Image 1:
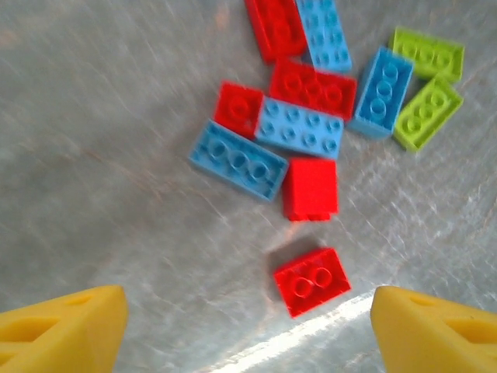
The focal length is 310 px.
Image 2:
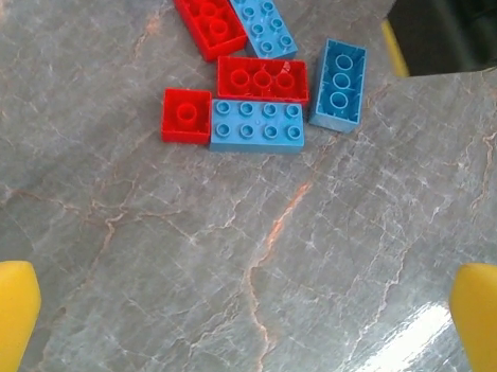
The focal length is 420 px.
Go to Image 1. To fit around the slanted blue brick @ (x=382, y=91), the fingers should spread 1.4 inches.
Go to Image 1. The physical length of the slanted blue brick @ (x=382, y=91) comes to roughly 2.6 inches.
